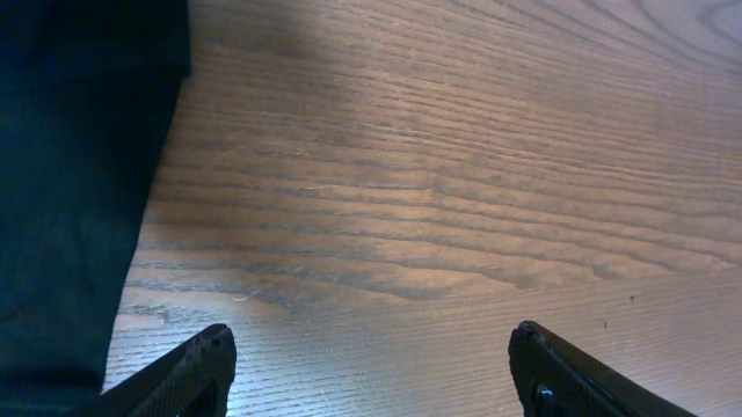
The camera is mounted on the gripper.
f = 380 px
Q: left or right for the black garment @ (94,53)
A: left
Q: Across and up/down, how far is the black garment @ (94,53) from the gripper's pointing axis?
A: 0.13 metres to the left / 0.06 metres up
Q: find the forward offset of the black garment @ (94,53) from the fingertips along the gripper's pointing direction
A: 0.11 metres
